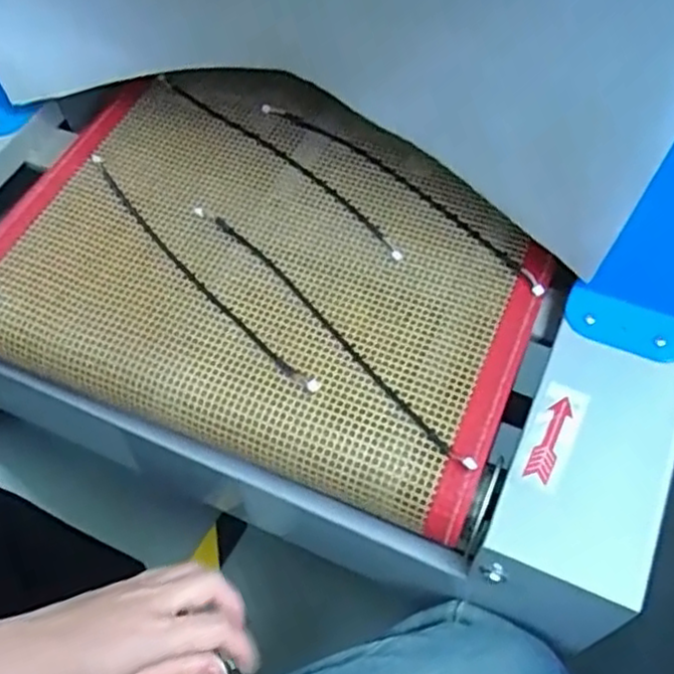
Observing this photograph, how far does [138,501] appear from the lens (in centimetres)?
113.2

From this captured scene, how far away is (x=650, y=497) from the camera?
0.400 meters

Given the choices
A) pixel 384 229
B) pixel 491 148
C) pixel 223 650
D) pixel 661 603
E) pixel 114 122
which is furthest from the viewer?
pixel 661 603

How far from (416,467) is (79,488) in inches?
33.01

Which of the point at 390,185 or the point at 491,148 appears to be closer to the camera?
the point at 491,148

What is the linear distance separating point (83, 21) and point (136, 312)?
0.407m

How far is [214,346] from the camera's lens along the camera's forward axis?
48.2 cm

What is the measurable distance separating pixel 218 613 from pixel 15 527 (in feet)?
1.056

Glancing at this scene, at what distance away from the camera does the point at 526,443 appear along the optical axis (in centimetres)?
42.0

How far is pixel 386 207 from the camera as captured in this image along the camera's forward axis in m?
0.543

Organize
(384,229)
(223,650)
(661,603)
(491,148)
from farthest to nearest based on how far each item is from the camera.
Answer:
(661,603) → (384,229) → (491,148) → (223,650)

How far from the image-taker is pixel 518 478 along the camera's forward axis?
0.411 metres

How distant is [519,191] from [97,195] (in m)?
0.318

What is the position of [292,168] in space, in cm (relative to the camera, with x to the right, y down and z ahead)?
(-3.6, -13.4, 56.7)

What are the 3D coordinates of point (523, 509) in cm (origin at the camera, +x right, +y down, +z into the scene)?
(10.5, 9.7, 40.2)

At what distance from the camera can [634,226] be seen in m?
0.411

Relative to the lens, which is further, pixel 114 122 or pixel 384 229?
pixel 114 122

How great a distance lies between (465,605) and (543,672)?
6.8 cm

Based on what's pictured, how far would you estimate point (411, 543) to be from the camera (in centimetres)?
46.4

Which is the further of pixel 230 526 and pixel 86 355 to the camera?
pixel 230 526

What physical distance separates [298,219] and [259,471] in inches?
7.43

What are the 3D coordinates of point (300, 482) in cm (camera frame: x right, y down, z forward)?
(-2.4, 9.3, 45.9)

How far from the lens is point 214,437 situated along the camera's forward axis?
468 mm
